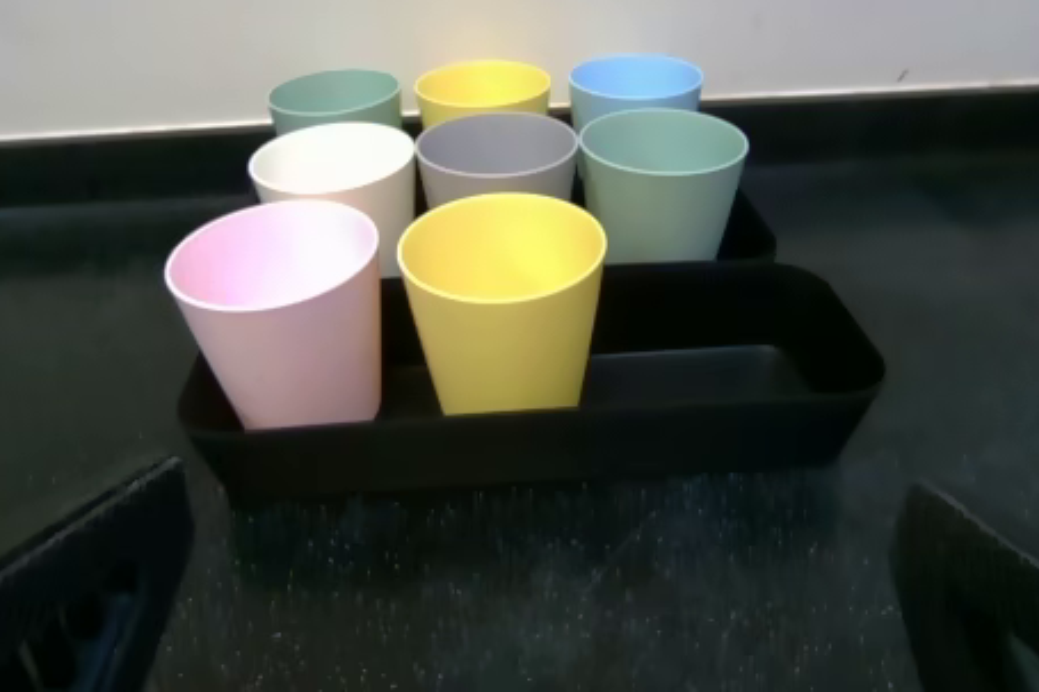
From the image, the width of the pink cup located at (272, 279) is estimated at 6.6 cm.
